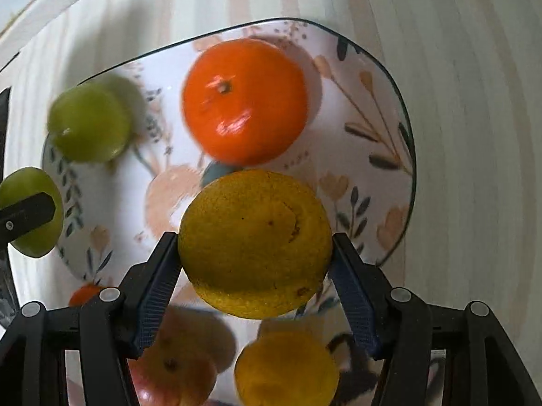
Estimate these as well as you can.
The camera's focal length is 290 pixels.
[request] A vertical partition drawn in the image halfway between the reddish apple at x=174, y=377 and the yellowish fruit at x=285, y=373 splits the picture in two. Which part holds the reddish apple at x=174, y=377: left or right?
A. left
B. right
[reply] A
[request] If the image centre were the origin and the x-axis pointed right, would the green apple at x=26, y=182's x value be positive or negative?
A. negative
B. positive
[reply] A
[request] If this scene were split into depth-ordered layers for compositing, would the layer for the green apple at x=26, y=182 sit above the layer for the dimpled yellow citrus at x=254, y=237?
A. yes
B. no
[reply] B
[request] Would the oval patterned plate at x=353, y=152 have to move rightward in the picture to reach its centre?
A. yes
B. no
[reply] B
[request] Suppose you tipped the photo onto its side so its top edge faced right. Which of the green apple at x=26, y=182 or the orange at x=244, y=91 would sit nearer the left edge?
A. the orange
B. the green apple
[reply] B
